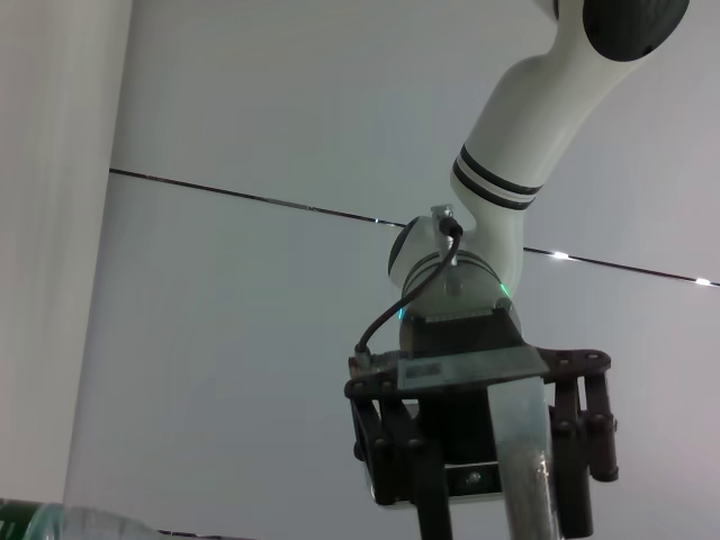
Prompt: I'm checking: the point at (493,52) further than 60 cm from the camera? Write 1 for yes and 0 for no.
Response: 1

Prompt: Find the distance between the point at (208,142) and the camera. Tell me briefly.
Response: Seen from the camera, the point at (208,142) lies at a depth of 72.2 cm.

Prompt: How far does the point at (684,302) lie from the point of view of this shot? Tell me briefly.
Response: The point at (684,302) appears at a camera distance of 81.0 cm.

